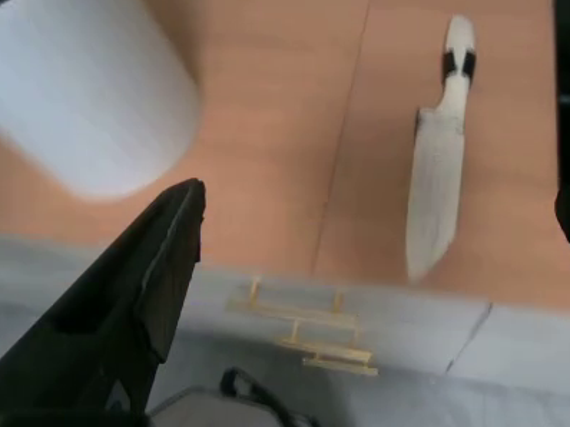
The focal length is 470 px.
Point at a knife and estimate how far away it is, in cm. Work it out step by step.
Location: (431, 195)
Edge pixels: (415, 146), (462, 151)
Size in the image = √((462 - 415)² + (151 - 146)²) = 47 px
Real size ≈ 4.2 cm
Distance = focal length × real size / size in the image = 470 × 4.2 / 47 = 42.0 cm
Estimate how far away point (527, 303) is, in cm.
35.7
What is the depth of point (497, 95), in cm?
45.1
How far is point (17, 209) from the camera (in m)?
0.45
